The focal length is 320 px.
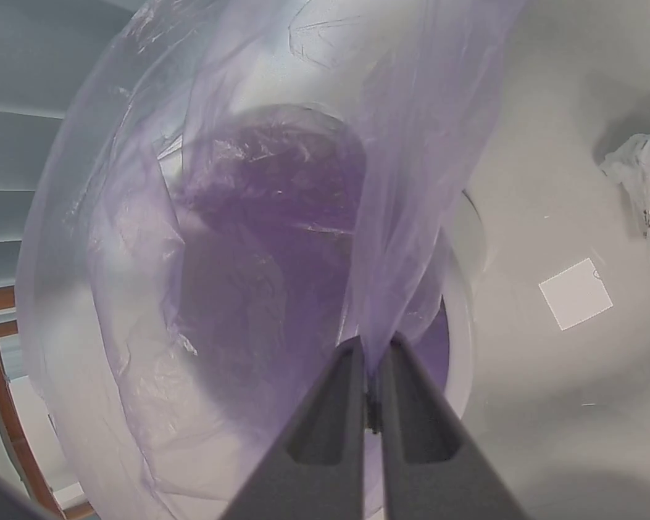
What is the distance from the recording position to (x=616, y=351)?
260 millimetres

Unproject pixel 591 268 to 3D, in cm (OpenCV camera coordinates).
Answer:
(26.7, 2.4, 26.1)

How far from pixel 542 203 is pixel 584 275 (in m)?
0.09

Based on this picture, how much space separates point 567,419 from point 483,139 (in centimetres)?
34.5

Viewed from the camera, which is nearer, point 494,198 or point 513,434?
point 494,198

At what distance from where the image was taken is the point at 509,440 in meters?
0.35

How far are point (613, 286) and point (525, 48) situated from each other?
0.27m

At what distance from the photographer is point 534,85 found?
24.7cm

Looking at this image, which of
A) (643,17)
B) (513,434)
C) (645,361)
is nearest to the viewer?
(643,17)

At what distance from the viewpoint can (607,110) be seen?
21.3 cm

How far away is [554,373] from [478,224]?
19.5 cm

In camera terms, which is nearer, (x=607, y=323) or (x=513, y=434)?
(x=607, y=323)

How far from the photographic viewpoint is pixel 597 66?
0.20 m

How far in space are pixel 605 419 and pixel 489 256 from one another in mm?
248

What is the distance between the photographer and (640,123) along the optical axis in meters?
0.20

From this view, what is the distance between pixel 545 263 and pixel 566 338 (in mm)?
89

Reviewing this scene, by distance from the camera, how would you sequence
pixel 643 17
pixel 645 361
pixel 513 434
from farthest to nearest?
pixel 513 434 > pixel 645 361 > pixel 643 17

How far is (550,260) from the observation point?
0.932 ft

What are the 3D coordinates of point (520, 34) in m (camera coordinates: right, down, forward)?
(0.204, -0.229, 0.238)

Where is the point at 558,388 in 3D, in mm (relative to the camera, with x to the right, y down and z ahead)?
(254, 163, 305)

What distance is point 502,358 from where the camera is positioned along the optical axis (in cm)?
33.7

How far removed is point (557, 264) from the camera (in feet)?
0.92
